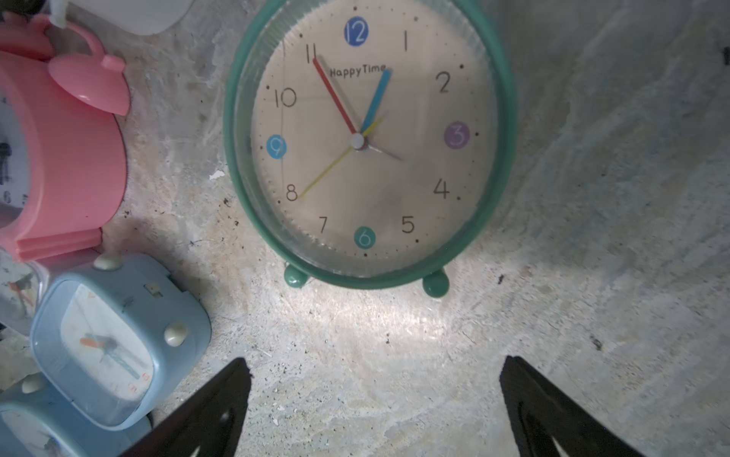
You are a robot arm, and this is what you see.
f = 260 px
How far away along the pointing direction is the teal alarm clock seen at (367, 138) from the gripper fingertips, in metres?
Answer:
0.066 m
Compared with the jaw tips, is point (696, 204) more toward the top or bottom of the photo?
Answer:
top
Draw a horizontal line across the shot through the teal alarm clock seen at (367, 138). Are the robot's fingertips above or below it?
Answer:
below
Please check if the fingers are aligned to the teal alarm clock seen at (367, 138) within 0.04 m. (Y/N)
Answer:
N
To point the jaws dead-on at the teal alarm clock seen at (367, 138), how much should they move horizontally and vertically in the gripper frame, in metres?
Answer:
left: 0.003 m, up: 0.068 m
